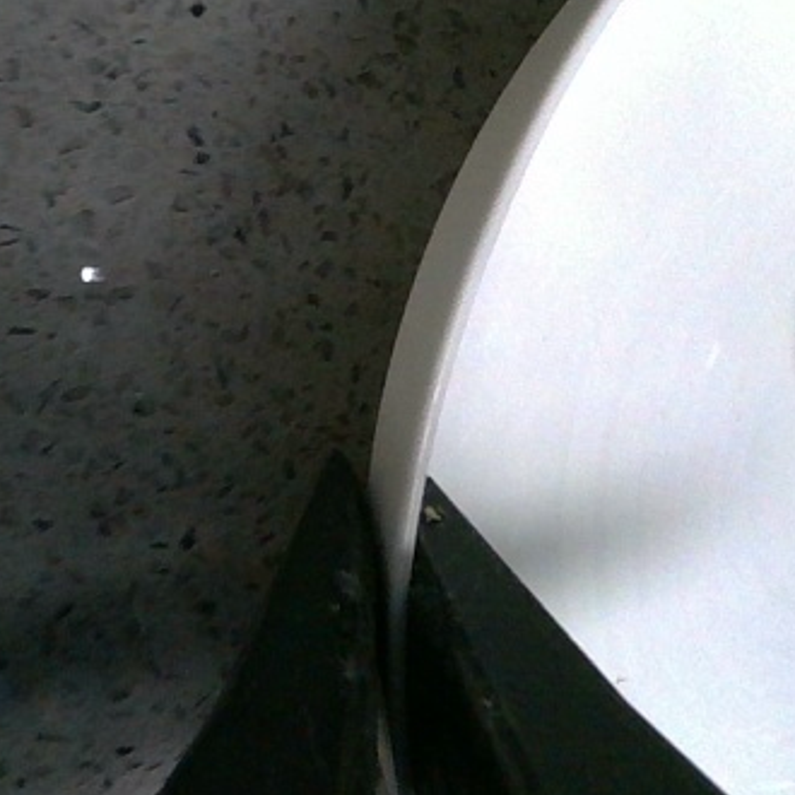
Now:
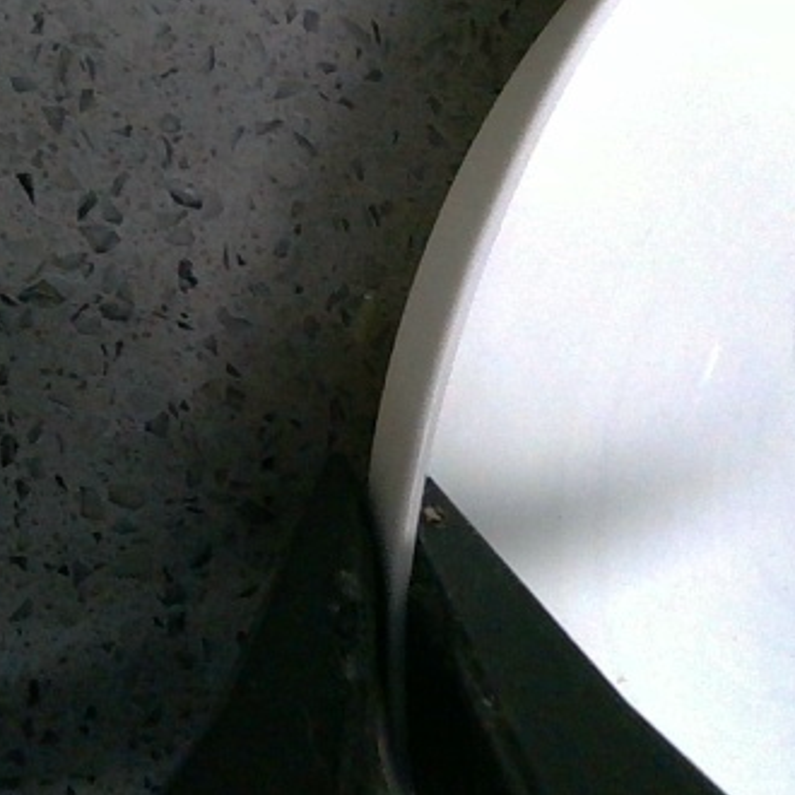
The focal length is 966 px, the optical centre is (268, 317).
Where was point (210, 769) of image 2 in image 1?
on the gripper
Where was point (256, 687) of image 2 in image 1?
on the gripper
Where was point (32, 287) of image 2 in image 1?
[361, 76]
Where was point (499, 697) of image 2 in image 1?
on the gripper
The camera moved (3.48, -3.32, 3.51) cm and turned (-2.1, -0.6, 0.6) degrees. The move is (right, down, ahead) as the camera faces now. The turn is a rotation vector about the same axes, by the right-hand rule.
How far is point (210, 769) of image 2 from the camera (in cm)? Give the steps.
Match in image 1: it moves with the camera, so can't triangulate
Depth ≈ 6.1 cm
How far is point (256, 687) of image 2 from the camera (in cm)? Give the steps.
Match in image 1: it moves with the camera, so can't triangulate
Depth ≈ 6.8 cm
